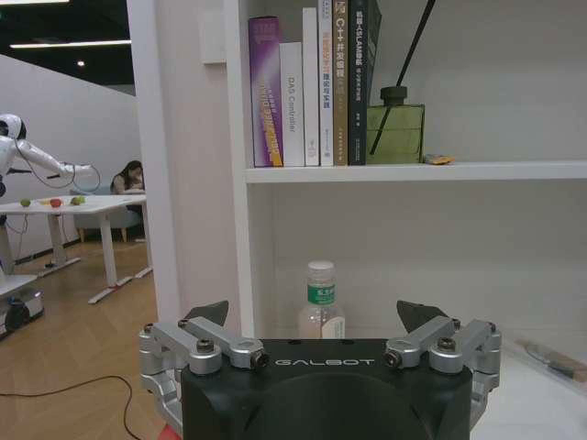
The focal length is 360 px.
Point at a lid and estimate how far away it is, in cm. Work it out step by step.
Location: (321, 270)
Edges: (308, 270), (334, 270)
Apparent size = 334 - 308 = 26 px
True size: about 3.7 cm
Distance = focal length * true size / apparent size = 360 * 3.7 / 26 = 51.2 cm
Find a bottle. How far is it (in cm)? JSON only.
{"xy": [321, 320], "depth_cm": 51.9}
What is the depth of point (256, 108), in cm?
51.2
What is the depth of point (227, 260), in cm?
76.0
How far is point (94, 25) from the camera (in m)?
5.15
